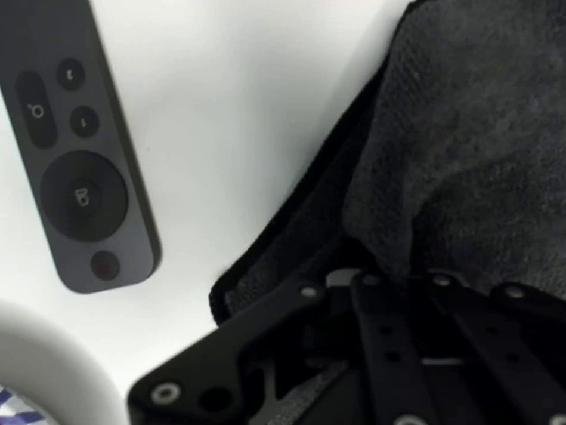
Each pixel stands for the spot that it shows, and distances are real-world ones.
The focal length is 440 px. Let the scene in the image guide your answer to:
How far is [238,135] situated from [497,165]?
9.8 cm

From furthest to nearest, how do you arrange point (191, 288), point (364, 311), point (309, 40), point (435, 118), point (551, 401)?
point (191, 288) → point (309, 40) → point (435, 118) → point (364, 311) → point (551, 401)

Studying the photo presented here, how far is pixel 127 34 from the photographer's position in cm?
18.1

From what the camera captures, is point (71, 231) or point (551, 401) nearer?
point (551, 401)

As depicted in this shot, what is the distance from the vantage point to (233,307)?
181 millimetres

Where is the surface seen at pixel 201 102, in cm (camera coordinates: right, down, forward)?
(-3.3, -4.5, 18.0)

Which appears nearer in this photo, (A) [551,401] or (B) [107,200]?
(A) [551,401]

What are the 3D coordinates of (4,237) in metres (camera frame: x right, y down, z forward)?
(-0.125, 0.011, 0.202)

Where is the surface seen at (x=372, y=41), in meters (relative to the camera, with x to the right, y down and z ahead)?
(0.035, -0.066, 0.168)

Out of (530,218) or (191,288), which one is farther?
(191,288)

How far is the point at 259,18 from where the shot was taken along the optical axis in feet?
0.567

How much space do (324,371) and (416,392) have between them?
0.169ft

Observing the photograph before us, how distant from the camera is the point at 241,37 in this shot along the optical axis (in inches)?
6.87

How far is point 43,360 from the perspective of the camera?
208 mm

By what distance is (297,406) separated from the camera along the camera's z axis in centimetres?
11.6

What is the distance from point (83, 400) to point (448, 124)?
19.9 cm

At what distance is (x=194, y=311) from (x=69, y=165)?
0.081 m

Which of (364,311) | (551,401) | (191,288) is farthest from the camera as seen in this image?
(191,288)

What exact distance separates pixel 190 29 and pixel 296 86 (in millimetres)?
48

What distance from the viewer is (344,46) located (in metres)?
0.170

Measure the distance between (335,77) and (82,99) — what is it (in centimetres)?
10.3

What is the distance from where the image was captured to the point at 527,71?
0.491 feet

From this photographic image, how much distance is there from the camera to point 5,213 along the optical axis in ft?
0.656
